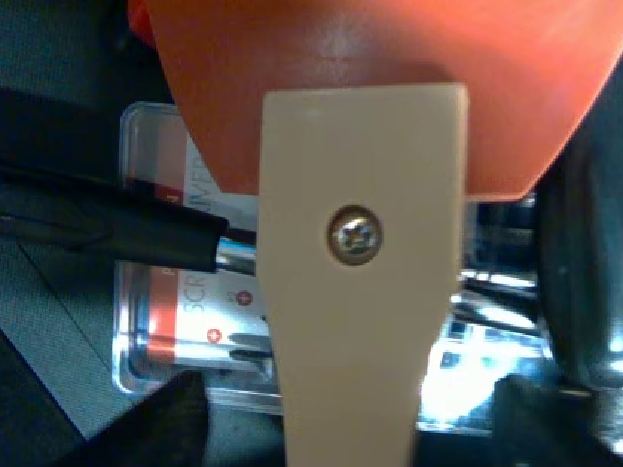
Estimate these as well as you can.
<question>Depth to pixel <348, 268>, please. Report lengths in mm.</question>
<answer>Looks like 68 millimeters.</answer>
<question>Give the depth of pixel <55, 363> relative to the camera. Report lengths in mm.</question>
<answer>Depth: 139 millimeters.</answer>
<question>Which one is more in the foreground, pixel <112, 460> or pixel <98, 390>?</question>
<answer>Pixel <112, 460> is closer to the camera.</answer>
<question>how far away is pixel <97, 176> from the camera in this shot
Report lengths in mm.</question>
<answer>About 125 millimeters.</answer>
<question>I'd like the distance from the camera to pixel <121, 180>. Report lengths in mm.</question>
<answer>About 122 millimeters.</answer>
